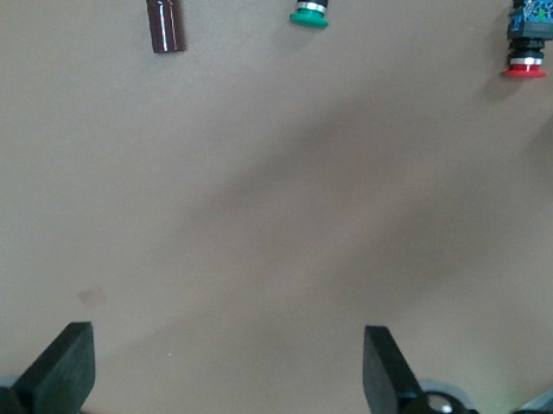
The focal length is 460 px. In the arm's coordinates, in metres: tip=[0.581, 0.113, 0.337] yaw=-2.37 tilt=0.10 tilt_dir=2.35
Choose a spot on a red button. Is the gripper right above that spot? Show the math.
Red button: pixel (532, 34)
Where the gripper would land: (249, 153)
Offset right in the image ≈ 0.278 m
Offset up in the image ≈ 0.120 m
Image right, in the arm's axes = (cos(yaw), sin(yaw)) = (cos(-2.37), sin(-2.37)) = (-0.717, -0.697)
Image up, in the arm's axes = (-sin(yaw), cos(yaw)) = (0.697, -0.717)
Move = offset right × image right + offset up × image up = 0.278 × (-0.717, -0.697) + 0.120 × (0.697, -0.717) = (-0.116, -0.280) m
Target = tip + move = (0.581, 0.113) + (-0.116, -0.280) = (0.465, -0.167) m
Length of the move = √((-0.116)² + (-0.280)²) = 0.303 m
Lined up (within 0.02 m)? 0.303 ≥ 0.02, so no
